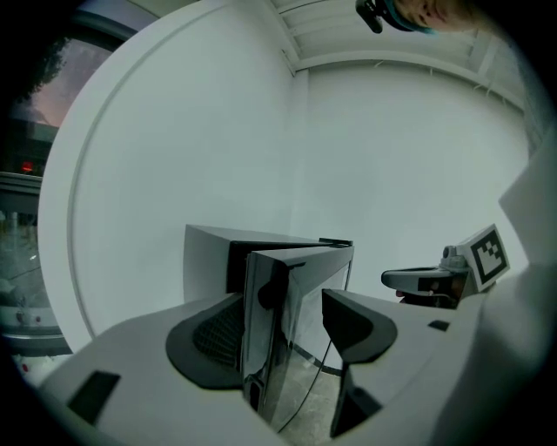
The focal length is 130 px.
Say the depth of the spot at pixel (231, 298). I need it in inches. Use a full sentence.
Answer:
The scene depth at the spot at pixel (231, 298) is 3.7 inches.
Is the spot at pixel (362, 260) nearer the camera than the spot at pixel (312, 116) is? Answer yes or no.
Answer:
Yes
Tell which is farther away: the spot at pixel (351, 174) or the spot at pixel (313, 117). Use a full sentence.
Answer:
As for the spot at pixel (351, 174) and the spot at pixel (313, 117), the farther away is the spot at pixel (313, 117).
